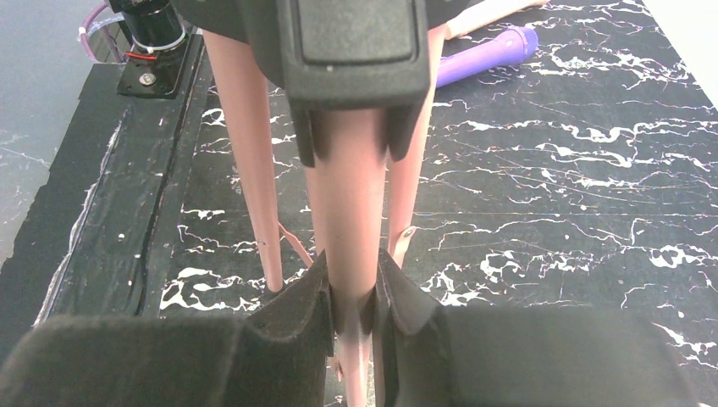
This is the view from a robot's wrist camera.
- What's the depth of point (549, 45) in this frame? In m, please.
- It's roughly 0.559 m from the lens.
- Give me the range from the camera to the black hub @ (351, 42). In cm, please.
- It's about 6.4 cm away.
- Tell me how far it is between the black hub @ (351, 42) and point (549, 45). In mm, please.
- 616 mm or so.
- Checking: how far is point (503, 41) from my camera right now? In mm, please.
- Around 493 mm.
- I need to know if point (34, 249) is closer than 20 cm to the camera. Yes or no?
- no
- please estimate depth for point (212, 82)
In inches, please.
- 18.6 in.
